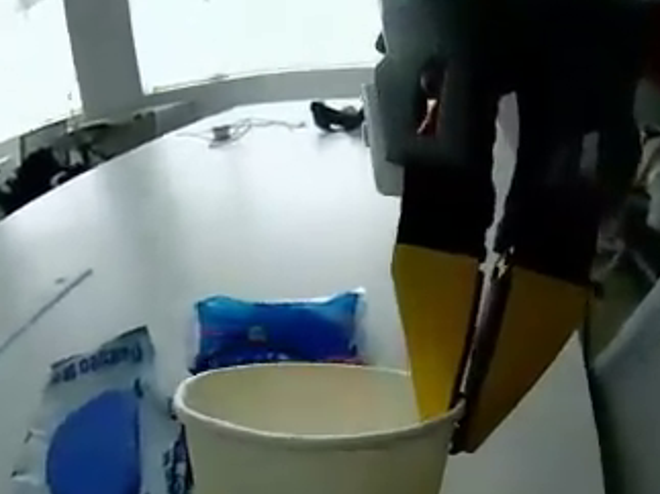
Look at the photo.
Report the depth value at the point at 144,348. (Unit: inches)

12.7in

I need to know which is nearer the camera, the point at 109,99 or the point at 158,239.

the point at 158,239

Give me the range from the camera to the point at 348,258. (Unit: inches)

18.9in

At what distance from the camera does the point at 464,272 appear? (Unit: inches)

3.7in

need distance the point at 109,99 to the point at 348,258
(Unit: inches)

116.0in

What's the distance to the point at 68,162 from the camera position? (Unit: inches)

93.9in

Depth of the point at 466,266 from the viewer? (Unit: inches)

3.8in

